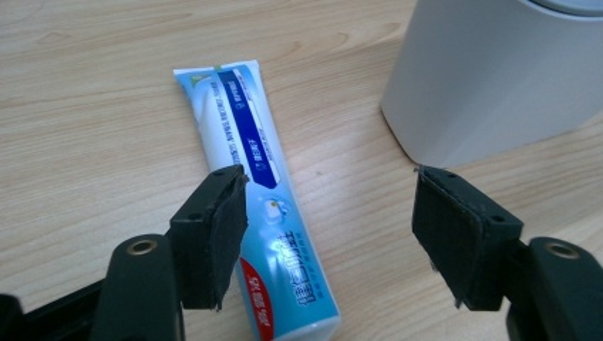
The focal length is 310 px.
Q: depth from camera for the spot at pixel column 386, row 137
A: That's 0.207 m.
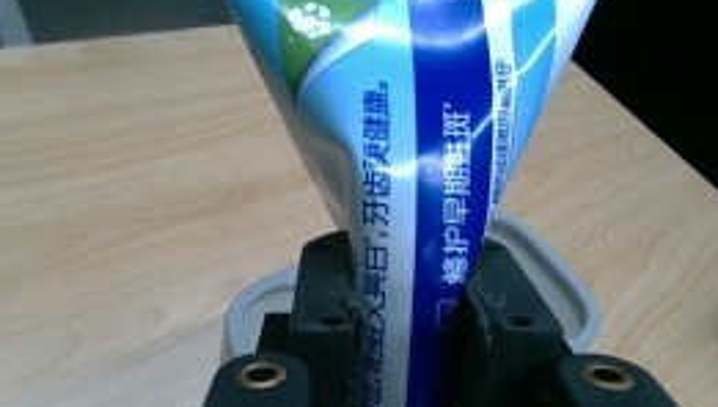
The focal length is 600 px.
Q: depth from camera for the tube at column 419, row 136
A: That's 0.078 m.
